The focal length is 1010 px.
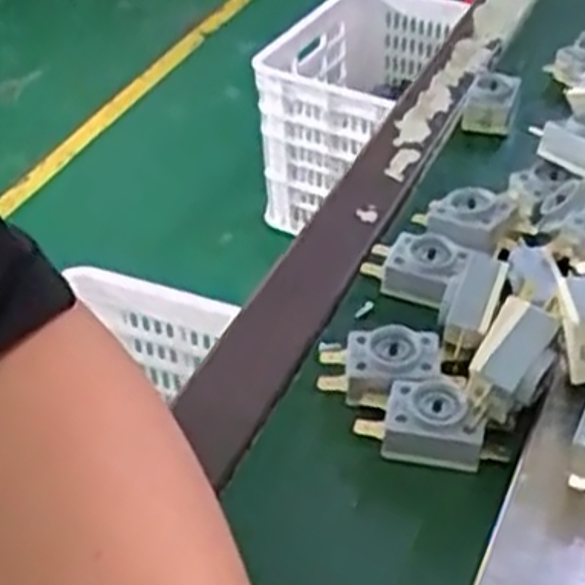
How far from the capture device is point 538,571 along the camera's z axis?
31.7cm

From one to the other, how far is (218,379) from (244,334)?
0.082 feet

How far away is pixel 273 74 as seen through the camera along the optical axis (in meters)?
1.736

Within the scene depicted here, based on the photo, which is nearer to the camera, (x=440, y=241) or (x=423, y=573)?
(x=423, y=573)

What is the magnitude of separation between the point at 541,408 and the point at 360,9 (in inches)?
70.11

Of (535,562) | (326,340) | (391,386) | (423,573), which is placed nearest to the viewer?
(535,562)

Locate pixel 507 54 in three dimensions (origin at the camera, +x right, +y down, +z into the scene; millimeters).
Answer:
(135, -150, 627)

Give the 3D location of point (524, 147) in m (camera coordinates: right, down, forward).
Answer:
(0.128, -0.080, 0.552)

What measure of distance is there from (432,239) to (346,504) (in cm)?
13.6

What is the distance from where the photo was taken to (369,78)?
207.7 centimetres

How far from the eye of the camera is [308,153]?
68.25 inches

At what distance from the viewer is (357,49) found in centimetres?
205.0

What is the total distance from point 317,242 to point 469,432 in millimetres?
147

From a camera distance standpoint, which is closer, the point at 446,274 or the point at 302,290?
the point at 446,274

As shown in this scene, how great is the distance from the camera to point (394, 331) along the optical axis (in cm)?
40.9

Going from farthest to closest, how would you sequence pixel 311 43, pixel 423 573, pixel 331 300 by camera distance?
pixel 311 43, pixel 331 300, pixel 423 573

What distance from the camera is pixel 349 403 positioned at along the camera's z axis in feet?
1.326

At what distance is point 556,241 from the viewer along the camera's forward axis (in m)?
0.436

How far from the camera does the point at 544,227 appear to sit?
469 millimetres

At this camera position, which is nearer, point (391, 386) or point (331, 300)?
point (391, 386)

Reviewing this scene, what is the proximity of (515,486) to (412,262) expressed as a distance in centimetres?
13.3

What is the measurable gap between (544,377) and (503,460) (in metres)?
0.035

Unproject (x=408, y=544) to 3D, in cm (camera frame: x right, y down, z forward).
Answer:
(4.1, 9.0, 36.4)
